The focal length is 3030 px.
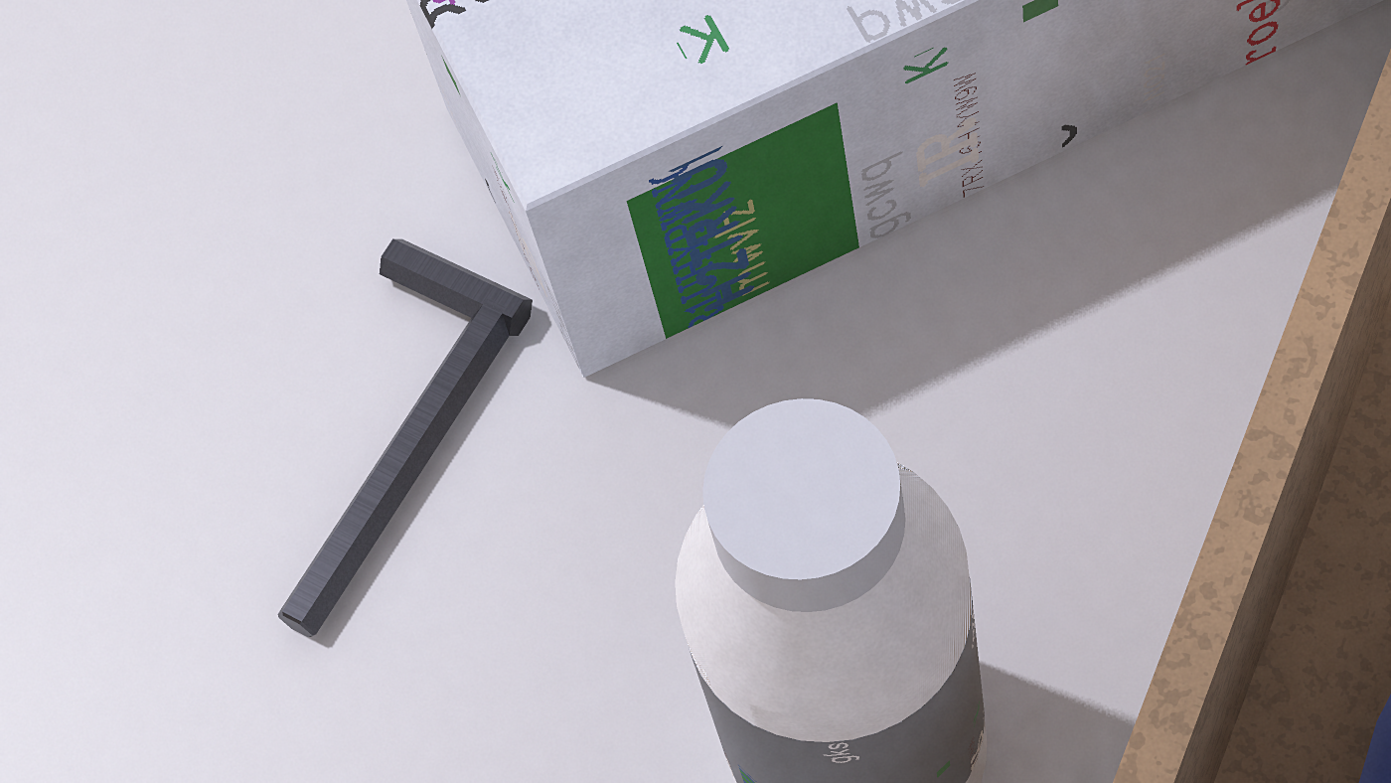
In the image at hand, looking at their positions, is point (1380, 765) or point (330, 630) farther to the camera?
point (330, 630)

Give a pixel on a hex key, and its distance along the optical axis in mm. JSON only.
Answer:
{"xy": [420, 425], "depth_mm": 594}

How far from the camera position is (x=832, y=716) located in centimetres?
48.0

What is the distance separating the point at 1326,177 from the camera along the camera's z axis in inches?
23.74

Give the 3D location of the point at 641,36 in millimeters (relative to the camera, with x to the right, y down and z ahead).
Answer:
(-10, -65, 555)

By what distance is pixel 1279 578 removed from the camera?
54.4 centimetres

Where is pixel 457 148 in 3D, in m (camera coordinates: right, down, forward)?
(-0.049, -0.051, 0.631)

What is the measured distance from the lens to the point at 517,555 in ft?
1.930

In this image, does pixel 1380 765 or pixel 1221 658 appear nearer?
pixel 1221 658

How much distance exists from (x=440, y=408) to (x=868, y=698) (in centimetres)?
14.7

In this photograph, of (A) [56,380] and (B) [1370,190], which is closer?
(B) [1370,190]

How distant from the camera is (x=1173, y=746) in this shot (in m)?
0.477

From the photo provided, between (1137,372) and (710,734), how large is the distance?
0.109 meters

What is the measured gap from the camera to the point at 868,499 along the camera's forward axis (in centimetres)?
45.7

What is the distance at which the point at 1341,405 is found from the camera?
55.5cm

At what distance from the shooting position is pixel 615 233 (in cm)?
56.2

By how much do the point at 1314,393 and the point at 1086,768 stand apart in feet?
0.305

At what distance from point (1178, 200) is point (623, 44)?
123mm
